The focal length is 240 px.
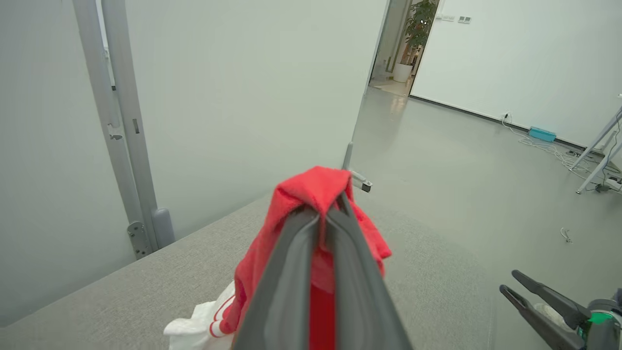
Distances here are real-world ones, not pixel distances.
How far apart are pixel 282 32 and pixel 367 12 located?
0.497 metres

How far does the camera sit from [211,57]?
0.596 metres

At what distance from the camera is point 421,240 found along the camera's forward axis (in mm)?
531

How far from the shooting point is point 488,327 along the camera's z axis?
0.379m

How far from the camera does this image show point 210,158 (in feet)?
2.352

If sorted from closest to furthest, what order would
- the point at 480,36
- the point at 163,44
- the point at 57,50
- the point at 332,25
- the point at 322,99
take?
the point at 57,50
the point at 163,44
the point at 332,25
the point at 322,99
the point at 480,36

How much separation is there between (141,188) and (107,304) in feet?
1.131

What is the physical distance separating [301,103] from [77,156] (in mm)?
677

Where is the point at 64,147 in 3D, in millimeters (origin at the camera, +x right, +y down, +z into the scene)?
(-471, -40, 433)

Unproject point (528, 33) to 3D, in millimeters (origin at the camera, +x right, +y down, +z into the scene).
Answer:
(2730, -1683, 2809)

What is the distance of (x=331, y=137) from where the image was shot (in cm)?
121.1

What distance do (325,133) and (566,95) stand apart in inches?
132.11

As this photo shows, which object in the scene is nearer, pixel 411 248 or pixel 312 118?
pixel 411 248

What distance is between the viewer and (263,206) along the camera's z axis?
1.799 feet

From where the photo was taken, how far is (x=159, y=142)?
583 millimetres

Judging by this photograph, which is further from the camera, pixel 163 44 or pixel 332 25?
pixel 332 25

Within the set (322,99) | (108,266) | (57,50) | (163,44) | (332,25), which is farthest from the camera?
(322,99)

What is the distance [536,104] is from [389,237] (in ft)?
12.263

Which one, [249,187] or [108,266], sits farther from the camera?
[249,187]

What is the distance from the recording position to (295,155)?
41.00 inches

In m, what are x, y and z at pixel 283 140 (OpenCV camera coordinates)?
(-0.107, -0.107, 0.939)

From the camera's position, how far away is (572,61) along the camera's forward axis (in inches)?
103.43

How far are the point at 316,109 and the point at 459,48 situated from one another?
11.143ft
